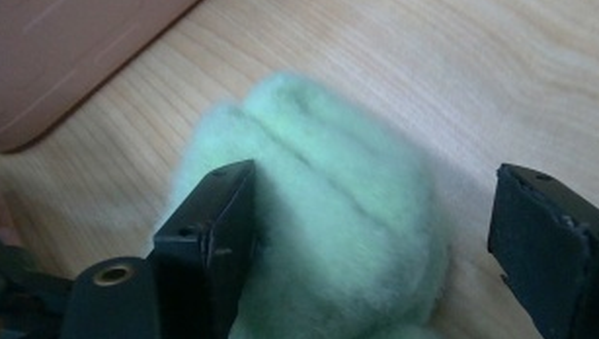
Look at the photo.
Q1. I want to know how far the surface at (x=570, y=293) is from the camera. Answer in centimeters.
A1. Around 6.6cm

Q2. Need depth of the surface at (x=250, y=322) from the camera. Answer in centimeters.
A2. Around 8.4cm

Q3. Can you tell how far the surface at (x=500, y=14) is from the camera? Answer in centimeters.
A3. Around 14.5cm

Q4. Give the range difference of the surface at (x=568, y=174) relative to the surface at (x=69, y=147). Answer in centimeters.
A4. Around -7.1cm

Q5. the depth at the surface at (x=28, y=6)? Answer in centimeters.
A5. Around 15.5cm

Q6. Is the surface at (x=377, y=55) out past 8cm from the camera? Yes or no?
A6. Yes

